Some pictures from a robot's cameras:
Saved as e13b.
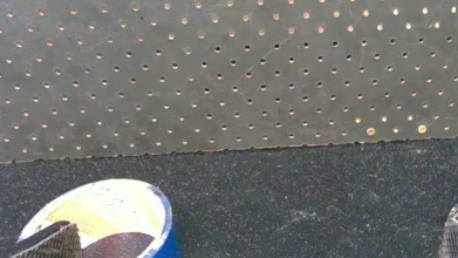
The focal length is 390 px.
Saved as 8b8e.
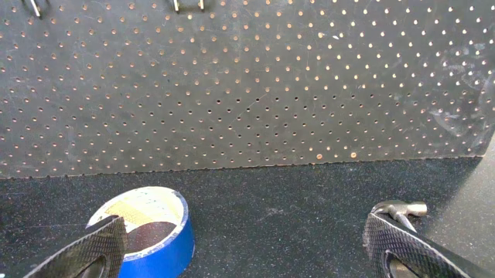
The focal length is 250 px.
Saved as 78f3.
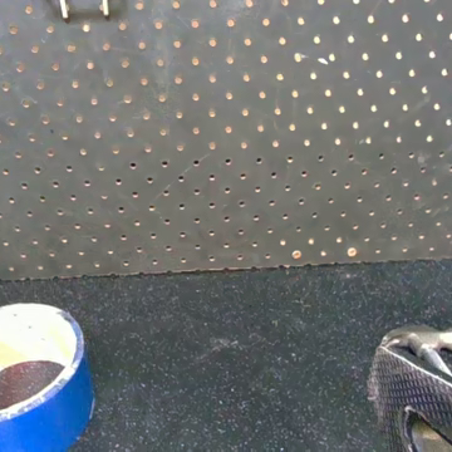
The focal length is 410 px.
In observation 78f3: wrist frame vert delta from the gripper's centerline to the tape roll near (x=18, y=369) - down by 15.0 cm
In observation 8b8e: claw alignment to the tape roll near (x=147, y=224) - left by 11.7 cm, down by 14.9 cm
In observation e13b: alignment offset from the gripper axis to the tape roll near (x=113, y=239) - left by 11.6 cm, down by 15.0 cm
